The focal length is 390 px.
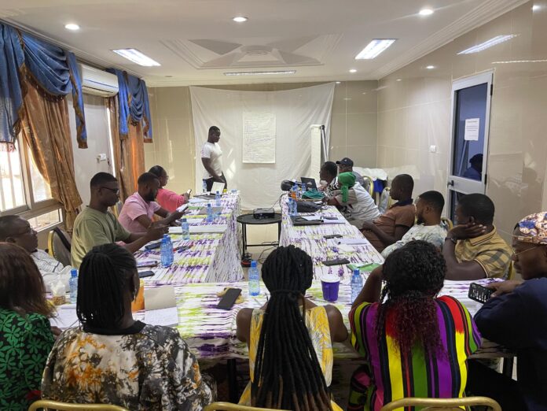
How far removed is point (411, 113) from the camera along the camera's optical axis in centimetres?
554

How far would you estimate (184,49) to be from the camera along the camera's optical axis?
485cm

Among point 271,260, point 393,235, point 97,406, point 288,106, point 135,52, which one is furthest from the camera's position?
point 288,106

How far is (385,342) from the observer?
4.10ft

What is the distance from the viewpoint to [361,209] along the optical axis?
422cm

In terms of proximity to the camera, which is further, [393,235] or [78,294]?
[393,235]

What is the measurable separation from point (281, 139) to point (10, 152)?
5.00m

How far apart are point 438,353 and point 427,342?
0.16ft

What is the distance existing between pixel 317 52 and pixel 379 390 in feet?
15.5

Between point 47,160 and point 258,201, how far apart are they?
462 cm

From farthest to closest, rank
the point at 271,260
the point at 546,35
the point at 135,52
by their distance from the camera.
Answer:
the point at 135,52
the point at 546,35
the point at 271,260

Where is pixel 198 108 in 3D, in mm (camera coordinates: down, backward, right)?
(-1934, -7750, -1495)

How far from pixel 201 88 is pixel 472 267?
6.68m

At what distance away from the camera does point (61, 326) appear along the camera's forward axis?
5.40ft

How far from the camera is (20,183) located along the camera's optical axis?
3.99 metres

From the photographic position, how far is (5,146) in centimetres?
355

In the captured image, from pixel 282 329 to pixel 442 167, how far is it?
3899 mm

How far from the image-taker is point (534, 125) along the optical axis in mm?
2814

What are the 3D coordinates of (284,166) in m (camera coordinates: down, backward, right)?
(-0.79, -7.92, 0.23)

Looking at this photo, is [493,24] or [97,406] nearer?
[97,406]

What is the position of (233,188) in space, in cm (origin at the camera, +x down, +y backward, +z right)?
(-35, -805, -84)

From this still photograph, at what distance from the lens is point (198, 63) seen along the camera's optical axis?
5742mm
